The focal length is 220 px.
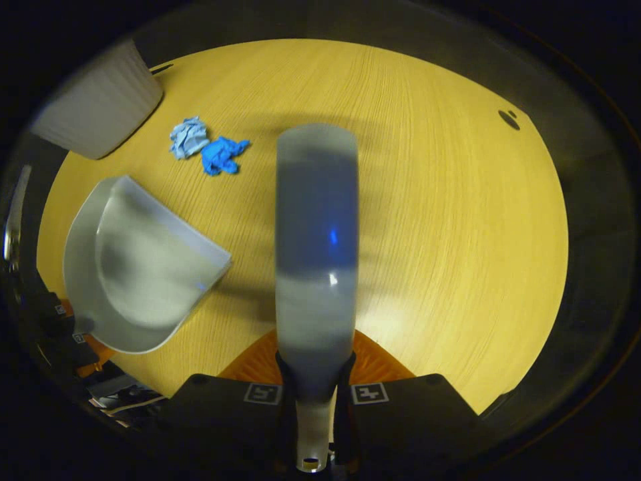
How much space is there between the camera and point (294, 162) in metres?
0.085

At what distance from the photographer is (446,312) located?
0.536 ft

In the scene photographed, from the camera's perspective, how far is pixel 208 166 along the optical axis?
15.9 centimetres

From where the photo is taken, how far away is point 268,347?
10.4 cm

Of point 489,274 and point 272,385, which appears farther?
point 489,274

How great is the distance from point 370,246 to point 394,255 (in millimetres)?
22

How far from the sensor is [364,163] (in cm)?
18.1

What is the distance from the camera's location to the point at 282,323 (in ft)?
0.299

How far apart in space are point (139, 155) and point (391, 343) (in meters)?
0.366

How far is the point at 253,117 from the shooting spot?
18.3 centimetres

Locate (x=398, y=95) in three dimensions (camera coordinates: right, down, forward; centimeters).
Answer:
(10.2, -20.7, 19.6)

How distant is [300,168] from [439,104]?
0.269m

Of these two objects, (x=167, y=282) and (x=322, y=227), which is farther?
(x=167, y=282)

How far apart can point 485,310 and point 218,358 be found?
27.6cm

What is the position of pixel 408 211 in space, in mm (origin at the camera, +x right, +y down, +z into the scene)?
(78, -29, 176)

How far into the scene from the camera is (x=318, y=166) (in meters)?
0.083

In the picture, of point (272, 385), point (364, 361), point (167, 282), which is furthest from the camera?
point (167, 282)

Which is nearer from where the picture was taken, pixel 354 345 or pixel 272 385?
pixel 272 385

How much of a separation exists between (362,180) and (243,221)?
0.110 metres

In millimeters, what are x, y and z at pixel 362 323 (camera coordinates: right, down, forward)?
(36, 77, 162)

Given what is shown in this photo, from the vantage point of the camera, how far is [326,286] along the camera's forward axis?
85mm

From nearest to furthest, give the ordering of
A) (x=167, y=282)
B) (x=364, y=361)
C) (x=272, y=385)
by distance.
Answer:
(x=272, y=385) < (x=364, y=361) < (x=167, y=282)

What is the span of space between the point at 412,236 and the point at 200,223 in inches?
7.37
